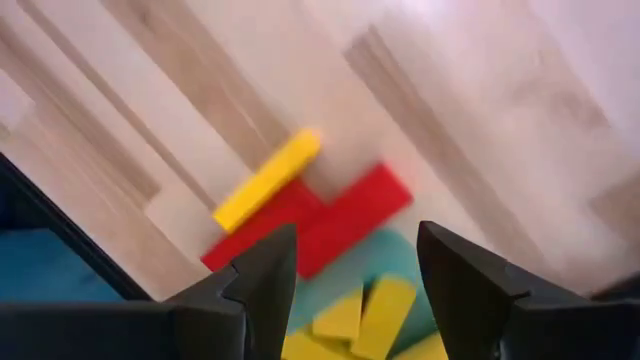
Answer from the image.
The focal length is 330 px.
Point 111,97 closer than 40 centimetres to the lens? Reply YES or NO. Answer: YES.
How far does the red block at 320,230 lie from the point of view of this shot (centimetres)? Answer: 20.2 centimetres.
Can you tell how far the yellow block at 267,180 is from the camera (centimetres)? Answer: 18.5 centimetres.
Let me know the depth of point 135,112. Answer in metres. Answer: 0.211 metres.
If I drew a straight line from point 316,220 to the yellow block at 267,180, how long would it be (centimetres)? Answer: 4.0 centimetres.
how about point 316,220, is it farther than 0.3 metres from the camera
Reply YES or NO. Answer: NO.
